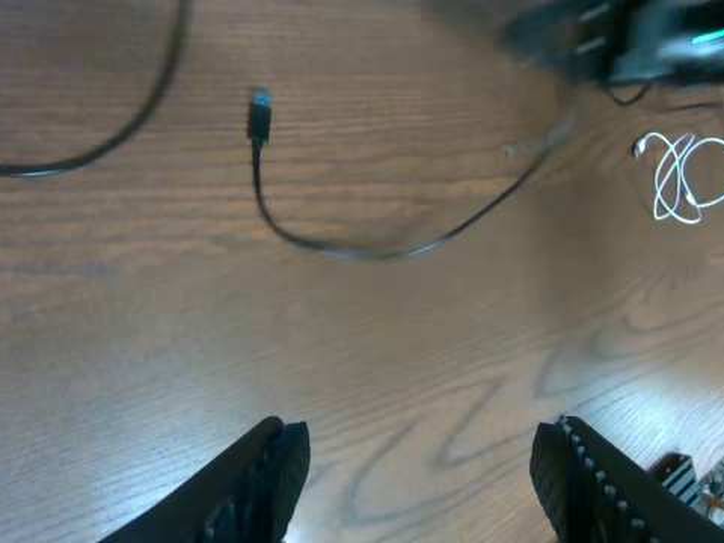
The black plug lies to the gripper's left.
